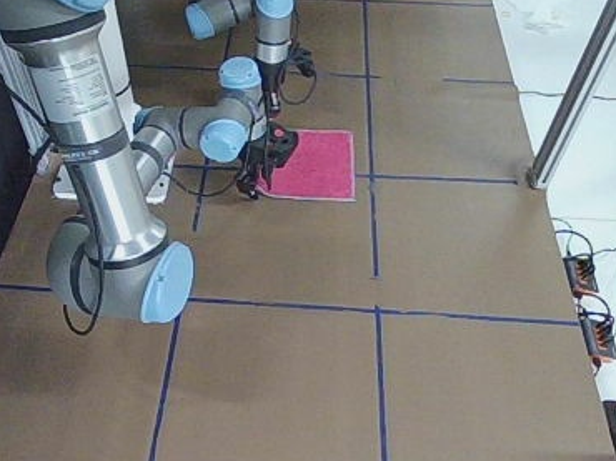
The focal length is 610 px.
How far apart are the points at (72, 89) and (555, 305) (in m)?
1.005
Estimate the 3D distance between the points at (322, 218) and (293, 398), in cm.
46.4
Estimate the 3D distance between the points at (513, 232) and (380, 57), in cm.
72.2
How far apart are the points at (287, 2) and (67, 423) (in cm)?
95.1
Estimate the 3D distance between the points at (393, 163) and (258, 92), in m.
0.470
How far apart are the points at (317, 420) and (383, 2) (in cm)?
147.3
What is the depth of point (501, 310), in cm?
124.0
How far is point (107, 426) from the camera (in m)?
1.091
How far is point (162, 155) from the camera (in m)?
1.105
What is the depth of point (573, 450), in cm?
106.5
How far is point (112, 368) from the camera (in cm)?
116.0
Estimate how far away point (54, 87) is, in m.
0.680
